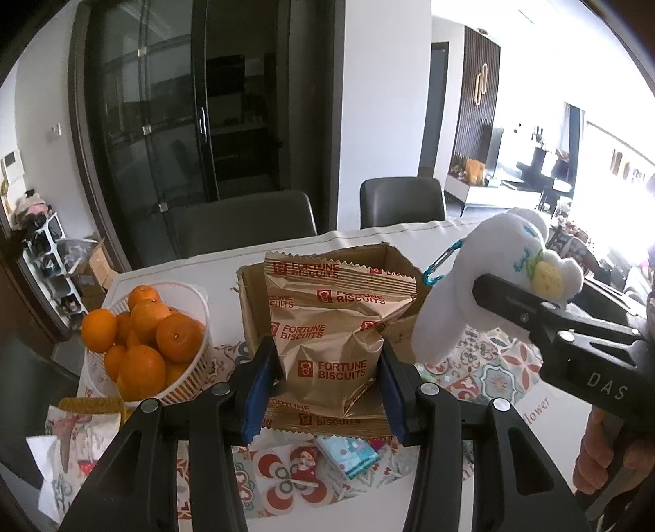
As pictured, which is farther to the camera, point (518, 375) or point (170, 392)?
point (518, 375)

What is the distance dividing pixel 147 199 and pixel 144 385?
56.74 inches

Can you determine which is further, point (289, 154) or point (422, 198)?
point (289, 154)

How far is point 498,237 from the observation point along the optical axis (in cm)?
11.8

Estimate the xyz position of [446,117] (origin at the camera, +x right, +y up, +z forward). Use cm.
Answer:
(141.5, 188.2, 224.5)

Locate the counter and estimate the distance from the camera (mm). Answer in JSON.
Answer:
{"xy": [409, 233], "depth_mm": 705}

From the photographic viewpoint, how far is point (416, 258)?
614 mm

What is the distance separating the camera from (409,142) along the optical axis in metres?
1.404

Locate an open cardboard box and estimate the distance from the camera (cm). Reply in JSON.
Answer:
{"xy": [392, 258], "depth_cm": 37.9}

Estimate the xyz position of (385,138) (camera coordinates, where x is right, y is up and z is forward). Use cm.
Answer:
(37.4, 86.4, 134.8)

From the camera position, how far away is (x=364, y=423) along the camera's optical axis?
99mm

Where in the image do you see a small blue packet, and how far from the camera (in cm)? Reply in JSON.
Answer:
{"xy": [352, 454], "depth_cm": 25.1}

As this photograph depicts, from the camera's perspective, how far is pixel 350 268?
0.107 m

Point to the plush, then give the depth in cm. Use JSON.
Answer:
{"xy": [458, 294], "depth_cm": 13.2}

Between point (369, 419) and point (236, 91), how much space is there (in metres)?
3.459

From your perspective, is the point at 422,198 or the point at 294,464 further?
the point at 422,198

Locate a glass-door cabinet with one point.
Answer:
[176, 106]

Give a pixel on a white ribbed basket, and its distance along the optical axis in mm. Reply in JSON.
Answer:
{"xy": [192, 380], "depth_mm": 305}

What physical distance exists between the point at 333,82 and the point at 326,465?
152.7cm

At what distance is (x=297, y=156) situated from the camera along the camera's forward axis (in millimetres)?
1500

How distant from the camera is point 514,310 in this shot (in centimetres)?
9.7

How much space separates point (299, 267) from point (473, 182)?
2951mm

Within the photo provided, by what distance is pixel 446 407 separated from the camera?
0.064 meters
